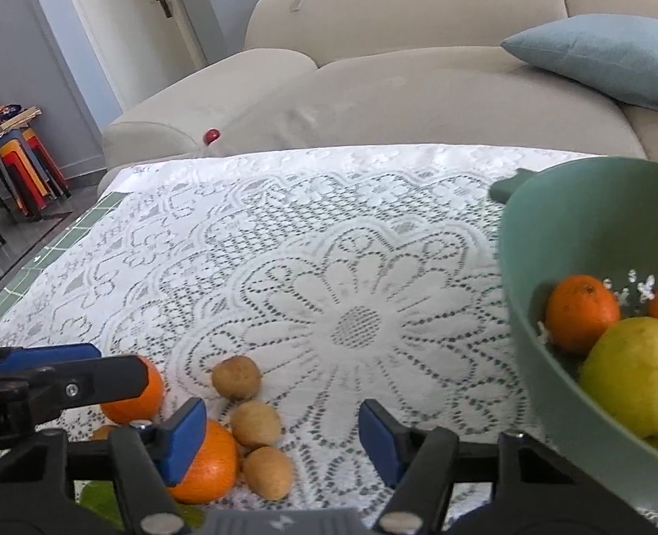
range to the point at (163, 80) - 95.4 inches
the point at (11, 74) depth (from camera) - 72.4 inches
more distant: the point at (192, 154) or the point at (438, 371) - the point at (192, 154)
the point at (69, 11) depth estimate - 63.6 inches
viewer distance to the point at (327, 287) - 11.4 inches
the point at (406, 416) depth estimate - 7.7 inches
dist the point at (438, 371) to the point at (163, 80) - 111.9 inches
